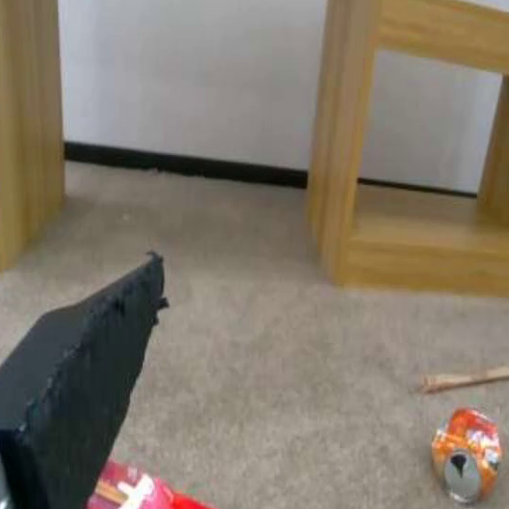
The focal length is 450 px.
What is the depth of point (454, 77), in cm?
154.8
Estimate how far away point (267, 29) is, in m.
1.409
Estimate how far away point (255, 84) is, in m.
1.447
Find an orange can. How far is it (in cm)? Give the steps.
Position in the image: (466, 450)
Edge pixels: (431, 447), (499, 464)
Size in pixels = √((499 - 431)² + (464 - 447)²) = 70 px
True size ≈ 8.8 cm
Depth = focal length × true size / size in pixels = 450 × 8.8 / 70 = 56.6 cm
